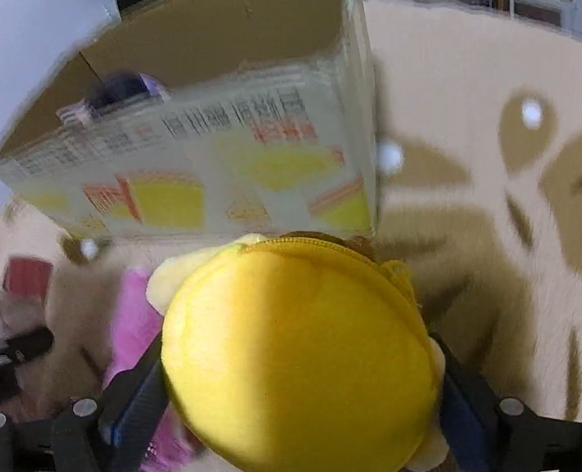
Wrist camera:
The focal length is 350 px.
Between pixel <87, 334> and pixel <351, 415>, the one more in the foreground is pixel <351, 415>.
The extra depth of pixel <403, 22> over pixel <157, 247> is 78 mm.
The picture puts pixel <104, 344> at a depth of 196 mm.
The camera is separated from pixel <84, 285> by 228 mm.
